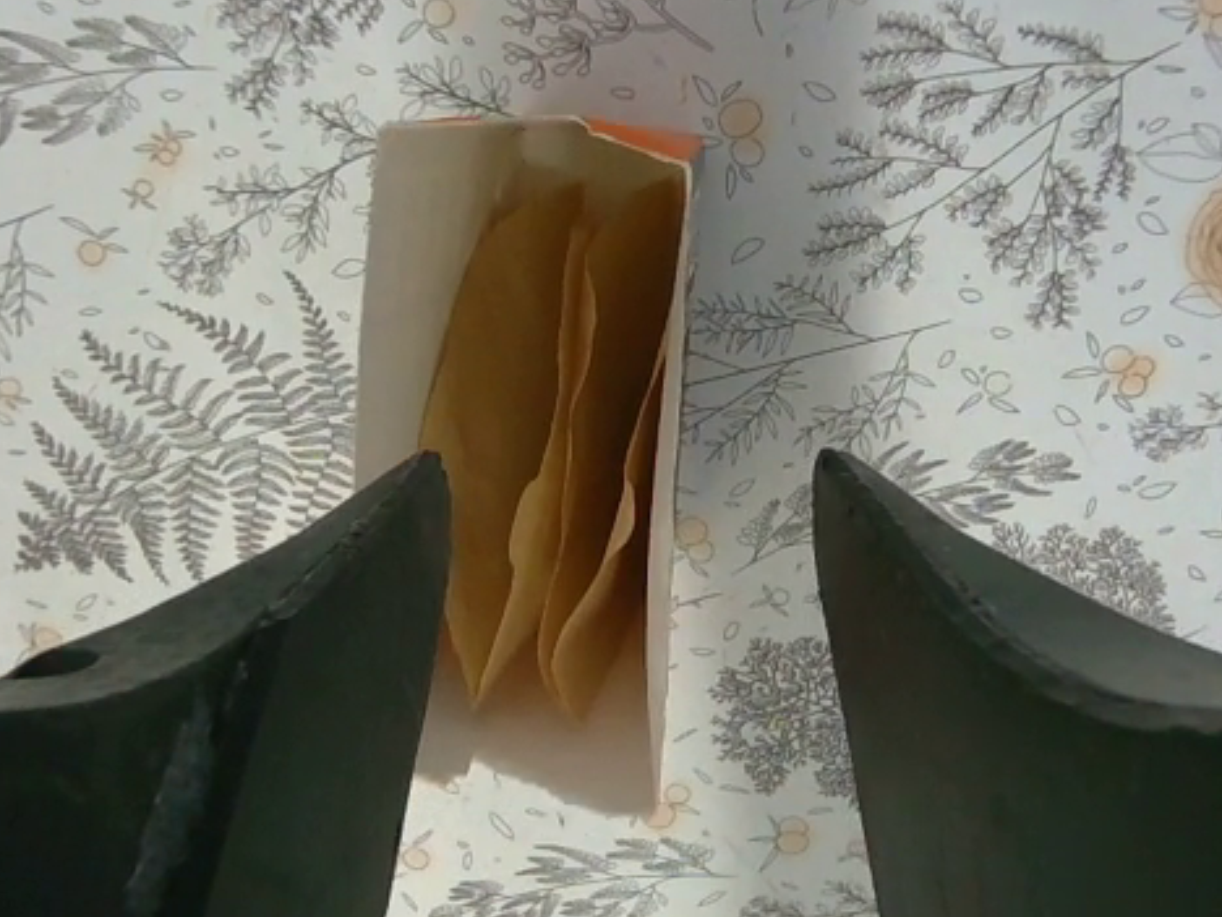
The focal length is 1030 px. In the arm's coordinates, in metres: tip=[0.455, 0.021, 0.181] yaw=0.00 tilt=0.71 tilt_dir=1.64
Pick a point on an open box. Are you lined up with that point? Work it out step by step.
Open box: at (400, 296)
Spot straight below the gripper: (653, 368)
Gap right in the image ≈ -0.049 m
Gap up in the image ≈ 0.020 m
Image right, in the arm's axes = (cos(yaw), sin(yaw)) = (cos(0.00), sin(0.00)) = (1.000, 0.000)
Image up, in the arm's axes = (-sin(yaw), cos(yaw)) = (0.000, 1.000)
Move = gap right · image right + gap up · image up = -0.049 · (1.000, 0.000) + 0.020 · (0.000, 1.000) = (-0.049, 0.020) m
Goal = tip + move = (0.455, 0.021) + (-0.049, 0.020) = (0.406, 0.041) m
Length of the move = √((-0.049)² + 0.020²) = 0.053 m
Lined up (within 0.02 m)? 0.053 ≥ 0.02, so no
